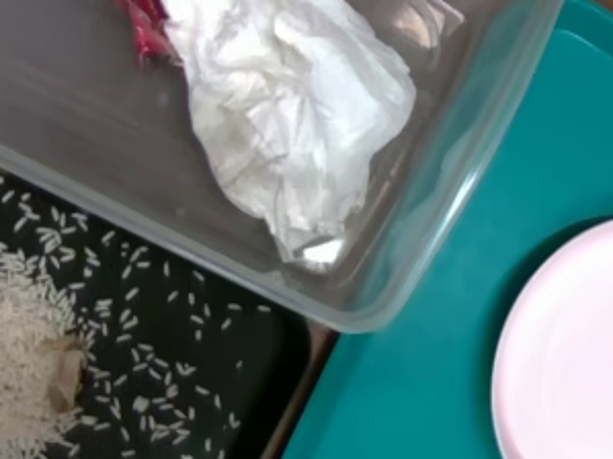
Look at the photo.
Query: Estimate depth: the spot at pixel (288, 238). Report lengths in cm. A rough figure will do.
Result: 31cm, roughly.
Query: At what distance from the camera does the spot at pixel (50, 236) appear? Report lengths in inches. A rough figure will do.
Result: Around 13in.
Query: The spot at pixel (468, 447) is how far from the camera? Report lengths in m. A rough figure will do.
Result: Close to 0.35m.
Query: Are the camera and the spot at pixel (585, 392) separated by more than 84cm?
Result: no
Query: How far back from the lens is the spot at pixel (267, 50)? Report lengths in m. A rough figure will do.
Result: Estimated at 0.31m.
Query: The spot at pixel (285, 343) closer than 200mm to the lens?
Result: no
